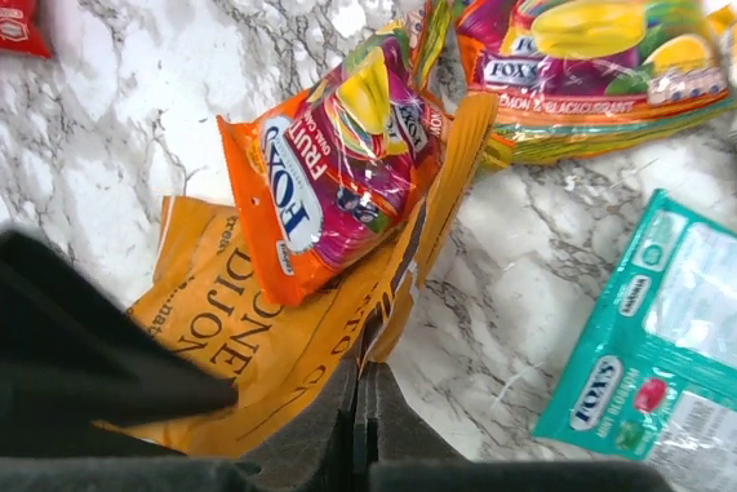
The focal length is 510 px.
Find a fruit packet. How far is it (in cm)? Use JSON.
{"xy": [591, 72], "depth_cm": 24.8}
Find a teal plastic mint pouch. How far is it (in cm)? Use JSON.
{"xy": [676, 382], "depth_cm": 24.0}
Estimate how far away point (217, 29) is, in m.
0.341
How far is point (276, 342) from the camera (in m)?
0.274
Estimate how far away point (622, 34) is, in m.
0.243
